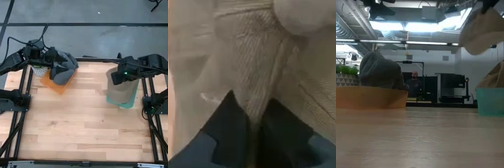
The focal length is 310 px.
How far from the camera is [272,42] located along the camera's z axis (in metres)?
0.088

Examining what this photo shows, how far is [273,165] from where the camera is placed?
8.3 centimetres

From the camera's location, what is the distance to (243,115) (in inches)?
3.40

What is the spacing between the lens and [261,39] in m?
0.088

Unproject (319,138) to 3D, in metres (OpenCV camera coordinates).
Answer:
(0.015, 0.012, 0.075)

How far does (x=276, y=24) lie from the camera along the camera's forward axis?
88 millimetres

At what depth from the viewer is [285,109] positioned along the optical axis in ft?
0.297

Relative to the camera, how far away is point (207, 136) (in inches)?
2.86

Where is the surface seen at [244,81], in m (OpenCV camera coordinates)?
(-0.002, -0.001, 0.088)

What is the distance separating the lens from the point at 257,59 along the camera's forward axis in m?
0.088

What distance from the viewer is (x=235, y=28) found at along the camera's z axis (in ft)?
0.299

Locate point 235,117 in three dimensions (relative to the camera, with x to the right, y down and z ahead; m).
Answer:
(-0.005, 0.009, 0.084)
